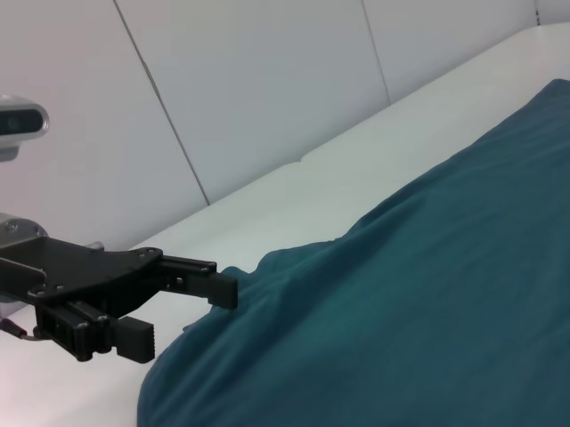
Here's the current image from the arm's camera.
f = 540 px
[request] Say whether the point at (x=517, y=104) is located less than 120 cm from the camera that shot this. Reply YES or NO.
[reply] YES
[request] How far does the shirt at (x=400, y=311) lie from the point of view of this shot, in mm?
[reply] 425 mm
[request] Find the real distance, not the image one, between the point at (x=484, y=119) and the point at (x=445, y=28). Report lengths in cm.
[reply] 34.1 cm
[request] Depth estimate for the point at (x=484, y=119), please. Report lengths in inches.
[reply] 29.1 in
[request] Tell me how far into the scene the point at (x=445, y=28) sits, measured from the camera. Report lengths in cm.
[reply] 100.4 cm
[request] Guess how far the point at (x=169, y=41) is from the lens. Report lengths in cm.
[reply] 78.4 cm
